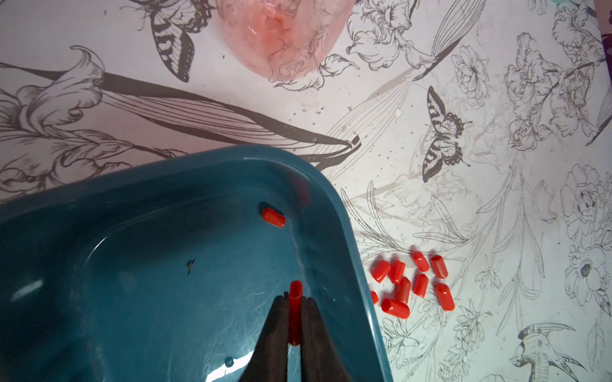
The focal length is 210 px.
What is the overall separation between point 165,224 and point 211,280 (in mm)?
45

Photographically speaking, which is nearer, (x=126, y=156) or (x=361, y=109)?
(x=126, y=156)

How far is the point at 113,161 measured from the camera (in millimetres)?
129

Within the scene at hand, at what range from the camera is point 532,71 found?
0.256 meters

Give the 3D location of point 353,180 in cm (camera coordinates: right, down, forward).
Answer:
(4.8, -0.6, 17.8)

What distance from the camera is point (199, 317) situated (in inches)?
5.44

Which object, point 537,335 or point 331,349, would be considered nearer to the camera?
point 331,349

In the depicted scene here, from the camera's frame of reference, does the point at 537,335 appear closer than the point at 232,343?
No

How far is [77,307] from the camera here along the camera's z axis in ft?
0.392

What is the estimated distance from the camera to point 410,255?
19.4cm

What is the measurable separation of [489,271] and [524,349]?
0.326ft

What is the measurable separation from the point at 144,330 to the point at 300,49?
0.207m

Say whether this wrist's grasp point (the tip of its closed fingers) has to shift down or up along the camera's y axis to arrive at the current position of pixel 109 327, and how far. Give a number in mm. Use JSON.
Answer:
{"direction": "down", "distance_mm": 25}

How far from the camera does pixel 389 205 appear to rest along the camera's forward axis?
188mm

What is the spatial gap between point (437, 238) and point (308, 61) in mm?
189

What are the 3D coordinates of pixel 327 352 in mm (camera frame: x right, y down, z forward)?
(10, 46, 64)

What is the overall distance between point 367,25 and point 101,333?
28.0 centimetres

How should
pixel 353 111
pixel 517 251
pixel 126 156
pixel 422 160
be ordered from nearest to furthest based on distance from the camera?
pixel 126 156 → pixel 353 111 → pixel 422 160 → pixel 517 251

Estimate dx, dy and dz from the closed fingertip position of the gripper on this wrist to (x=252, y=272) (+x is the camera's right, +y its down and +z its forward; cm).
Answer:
(-3.0, 0.5, 5.4)

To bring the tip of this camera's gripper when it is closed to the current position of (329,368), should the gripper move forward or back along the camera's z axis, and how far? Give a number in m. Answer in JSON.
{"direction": "back", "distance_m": 0.037}

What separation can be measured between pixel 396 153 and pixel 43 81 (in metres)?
0.244

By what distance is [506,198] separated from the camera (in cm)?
23.6

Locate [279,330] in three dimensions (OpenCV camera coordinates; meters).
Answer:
(-0.005, 0.045, 0.072)

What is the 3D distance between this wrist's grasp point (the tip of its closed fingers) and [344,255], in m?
0.033

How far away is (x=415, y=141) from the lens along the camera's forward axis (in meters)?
0.199

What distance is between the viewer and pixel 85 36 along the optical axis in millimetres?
126

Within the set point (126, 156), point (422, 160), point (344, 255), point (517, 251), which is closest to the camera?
point (344, 255)
